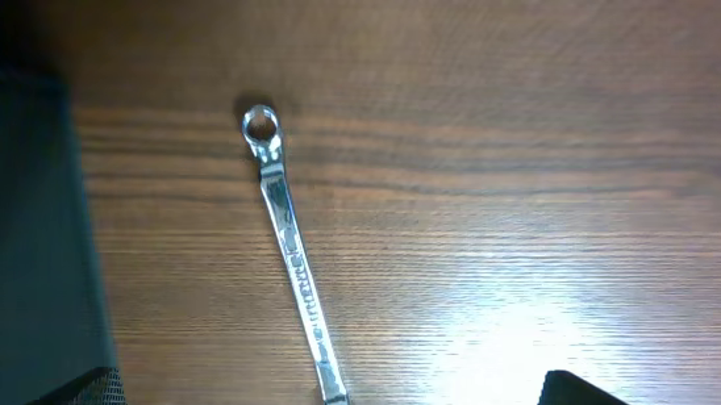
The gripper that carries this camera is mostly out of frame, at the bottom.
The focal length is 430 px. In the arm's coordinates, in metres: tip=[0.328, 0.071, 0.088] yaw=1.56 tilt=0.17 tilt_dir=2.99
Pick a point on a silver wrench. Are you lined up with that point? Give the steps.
Silver wrench: pixel (259, 125)
Spot straight below the gripper: (326, 257)
Error right in the image ≈ -0.028 m
Error up in the image ≈ 0.057 m
Image right, in the arm's axes = (cos(yaw), sin(yaw)) = (cos(1.56), sin(1.56)) = (0.011, 1.000)
Image up, in the arm's axes = (-sin(yaw), cos(yaw)) = (-1.000, 0.011)
Move = error right × image right + error up × image up = -0.028 × (0.011, 1.000) + 0.057 × (-1.000, 0.011) = (-0.057, -0.027) m
Goal = tip + move = (0.328, 0.071) + (-0.057, -0.027) = (0.271, 0.044) m
Length of the move = √((-0.057)² + (-0.027)²) = 0.063 m
Lined up (within 0.02 m)? 0.063 ≥ 0.02, so no
